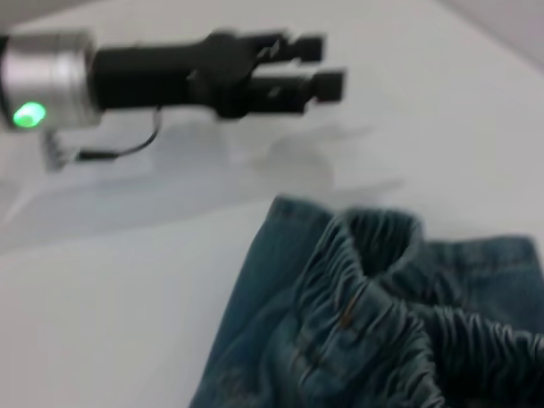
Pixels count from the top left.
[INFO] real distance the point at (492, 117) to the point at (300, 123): 15.5 cm.
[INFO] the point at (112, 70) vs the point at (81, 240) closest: The point at (112, 70).
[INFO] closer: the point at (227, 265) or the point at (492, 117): The point at (227, 265).
